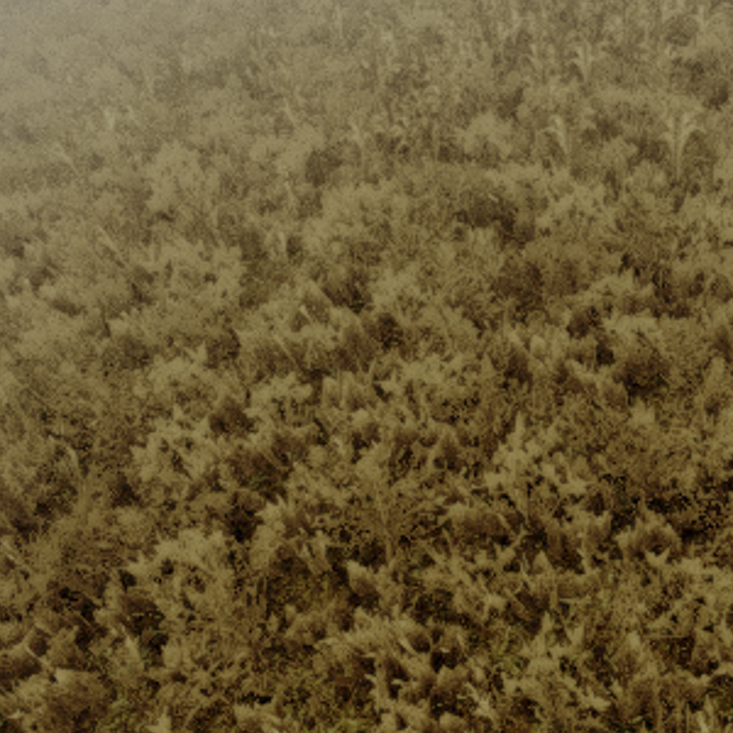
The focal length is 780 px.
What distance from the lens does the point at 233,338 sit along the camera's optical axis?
6154 mm

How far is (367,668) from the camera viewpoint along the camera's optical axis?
3865 millimetres

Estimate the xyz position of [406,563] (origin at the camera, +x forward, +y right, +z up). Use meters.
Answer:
(4.31, 0.23, -1.08)

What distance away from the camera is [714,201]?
5.37 m

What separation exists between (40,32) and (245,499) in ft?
35.4

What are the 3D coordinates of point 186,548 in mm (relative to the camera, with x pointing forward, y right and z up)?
(4102, -913, -933)

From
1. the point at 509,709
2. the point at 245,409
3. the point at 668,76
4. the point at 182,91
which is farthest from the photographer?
the point at 182,91

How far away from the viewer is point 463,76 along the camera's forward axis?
7495 mm

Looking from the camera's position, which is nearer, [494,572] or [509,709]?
[509,709]

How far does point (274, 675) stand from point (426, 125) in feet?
15.8

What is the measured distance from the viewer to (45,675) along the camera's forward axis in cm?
403

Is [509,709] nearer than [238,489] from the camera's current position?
Yes

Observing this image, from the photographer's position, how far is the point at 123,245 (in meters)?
6.77

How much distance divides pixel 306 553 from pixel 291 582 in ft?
0.74

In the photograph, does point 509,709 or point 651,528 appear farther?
point 651,528

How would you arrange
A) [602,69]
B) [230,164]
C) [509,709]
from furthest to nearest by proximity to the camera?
[230,164] > [602,69] > [509,709]

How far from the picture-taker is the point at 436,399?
477cm

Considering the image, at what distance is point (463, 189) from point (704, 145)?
78.7 inches

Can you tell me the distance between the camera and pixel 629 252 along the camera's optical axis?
536 cm

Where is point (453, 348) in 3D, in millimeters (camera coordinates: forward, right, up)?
(4963, 566, 122)

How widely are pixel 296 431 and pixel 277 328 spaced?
0.87 meters

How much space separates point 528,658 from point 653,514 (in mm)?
1017

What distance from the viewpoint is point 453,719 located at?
3360 millimetres
